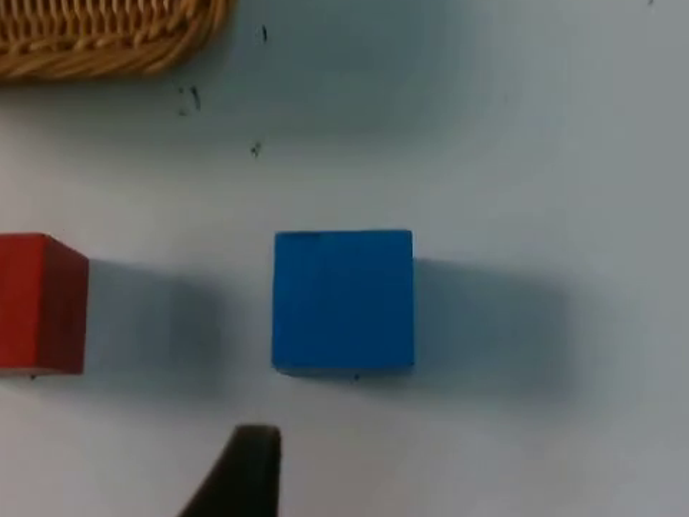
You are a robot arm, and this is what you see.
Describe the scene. A blue block sits near the middle of a pale surface, with a red block partly in view at the left edge. Part of a brown woven wicker object shows in the top left corner, and a dark pointed shape enters from the bottom. The objects cast soft shadows, and there are a few small dark marks on the surface.
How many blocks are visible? Two blocks are visible.
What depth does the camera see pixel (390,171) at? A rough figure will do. 365 millimeters, roughly.
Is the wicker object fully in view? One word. No
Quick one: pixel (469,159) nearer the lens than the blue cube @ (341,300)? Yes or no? no
